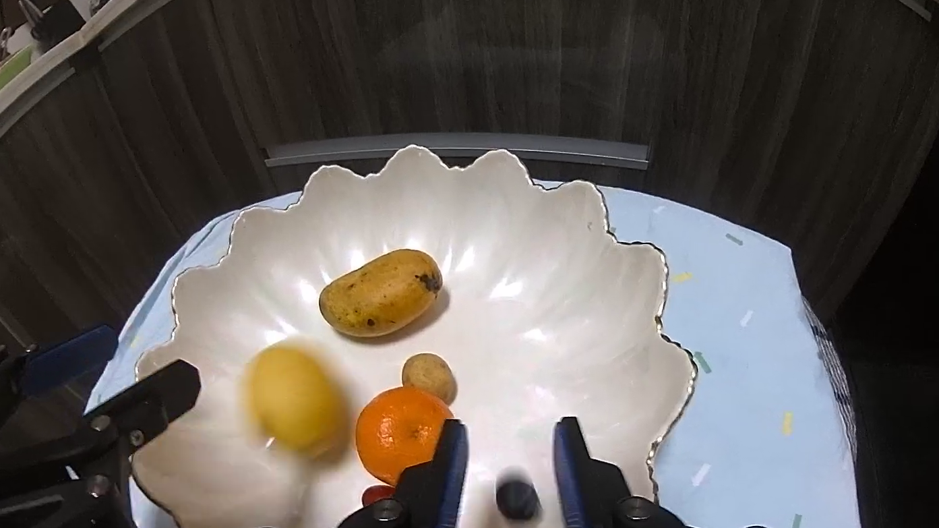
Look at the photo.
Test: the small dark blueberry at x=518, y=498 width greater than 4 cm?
no

